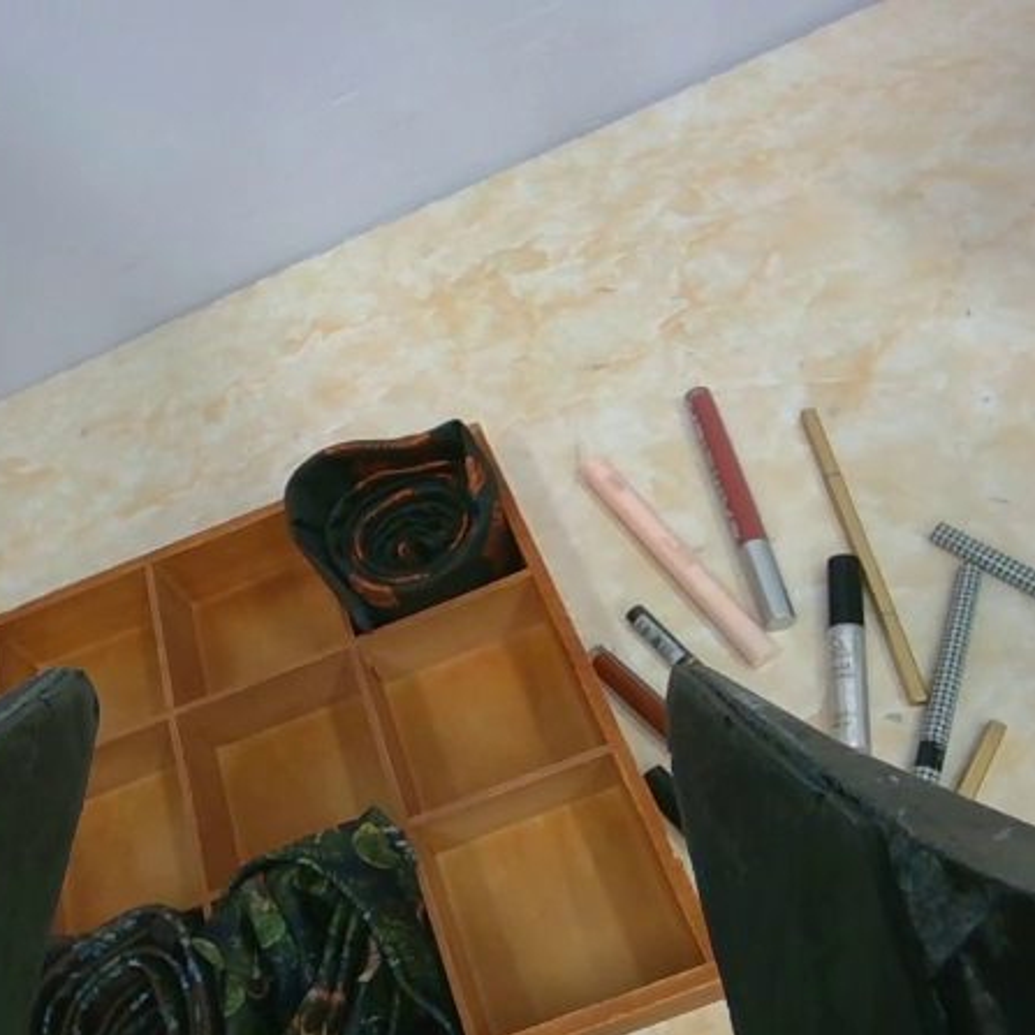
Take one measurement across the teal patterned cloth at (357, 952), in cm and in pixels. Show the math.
True span ≈ 7.7 cm
Opposite edges: (223, 1000), (430, 926)
Apparent span = √((430 − 223)² + (1000 − 926)²) = 220 px
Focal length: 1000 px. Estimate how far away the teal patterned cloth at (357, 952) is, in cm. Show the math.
Depth = focal length × true span ÷ apparent span = 1000 × 7.7 ÷ 220 = 35.0 cm
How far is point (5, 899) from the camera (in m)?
0.113
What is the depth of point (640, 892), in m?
0.387
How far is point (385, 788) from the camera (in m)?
0.435
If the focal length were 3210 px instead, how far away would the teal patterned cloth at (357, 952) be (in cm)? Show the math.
Depth = focal length × true span ÷ apparent span = 3210 × 7.7 ÷ 220 = 112.3 cm
